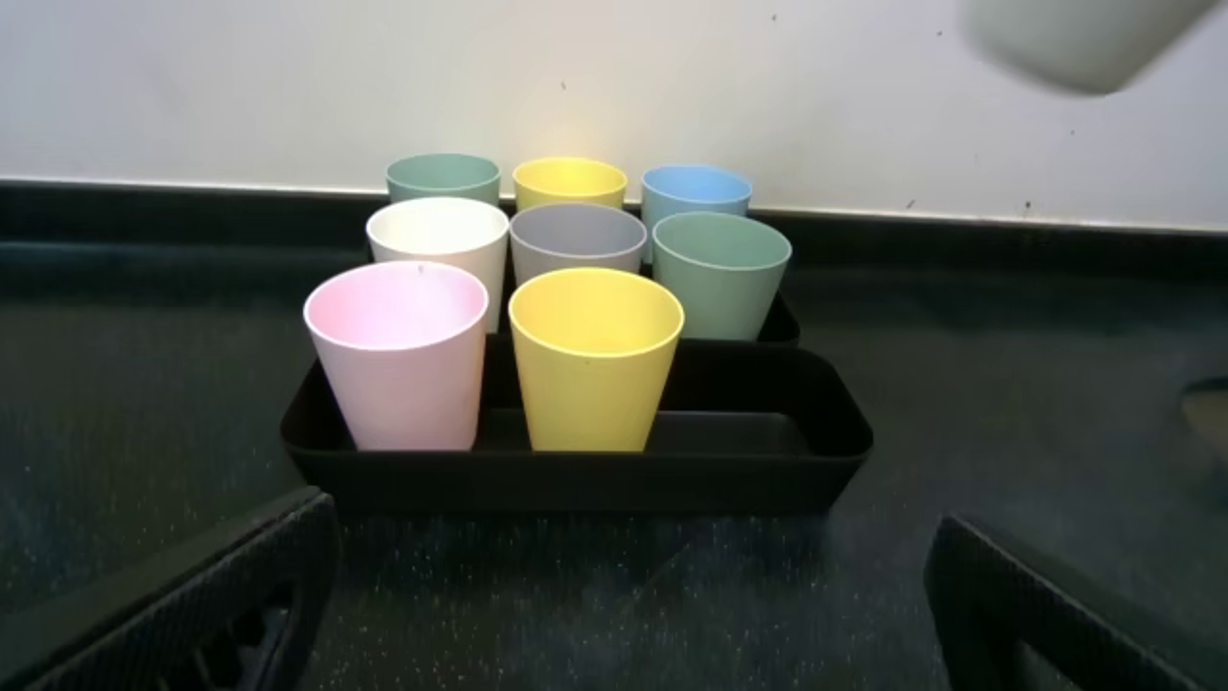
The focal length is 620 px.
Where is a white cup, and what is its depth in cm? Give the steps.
Location: (436, 229)
Edges: (391, 205), (503, 276)
Size in pixels = √((503 − 391)² + (276 − 205)²) = 133 px
Actual size ≈ 7.7 cm
Distance from the camera = focal length × actual size / size in pixels = 620 × 7.7 / 133 = 35.9 cm
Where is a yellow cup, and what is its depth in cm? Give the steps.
Location: (595, 315)
Edges: (595, 269), (595, 450)
Size in pixels = 450 − 269 = 181 px
Actual size ≈ 8.3 cm
Distance from the camera = focal length × actual size / size in pixels = 620 × 8.3 / 181 = 28.4 cm
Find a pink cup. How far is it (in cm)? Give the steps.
Location: (394, 315)
Edges: (396, 262), (396, 448)
Size in pixels = 448 − 262 = 186 px
Actual size ≈ 8.4 cm
Distance from the camera = focal length × actual size / size in pixels = 620 × 8.4 / 186 = 28.0 cm
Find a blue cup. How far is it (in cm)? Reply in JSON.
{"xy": [684, 181], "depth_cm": 42.8}
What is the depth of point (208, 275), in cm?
44.7
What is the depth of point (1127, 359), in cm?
43.0
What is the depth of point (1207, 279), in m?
0.529
